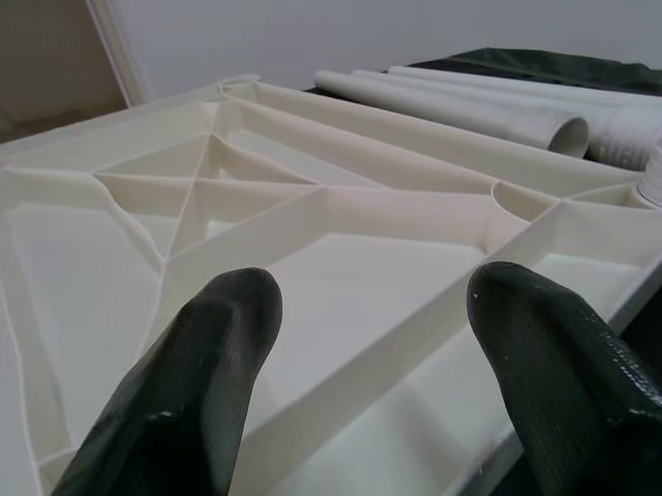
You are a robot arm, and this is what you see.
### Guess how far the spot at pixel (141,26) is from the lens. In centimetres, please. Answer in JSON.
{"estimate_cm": 55.5}

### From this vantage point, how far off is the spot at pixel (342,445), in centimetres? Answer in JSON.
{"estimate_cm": 13.2}

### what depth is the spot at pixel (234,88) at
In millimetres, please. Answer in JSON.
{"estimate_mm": 468}

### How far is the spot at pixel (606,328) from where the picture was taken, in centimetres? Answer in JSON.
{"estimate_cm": 6.6}

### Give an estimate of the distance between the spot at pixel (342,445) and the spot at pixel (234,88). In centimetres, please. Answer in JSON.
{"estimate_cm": 43.0}

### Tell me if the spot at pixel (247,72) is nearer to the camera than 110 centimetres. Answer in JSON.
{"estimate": true}

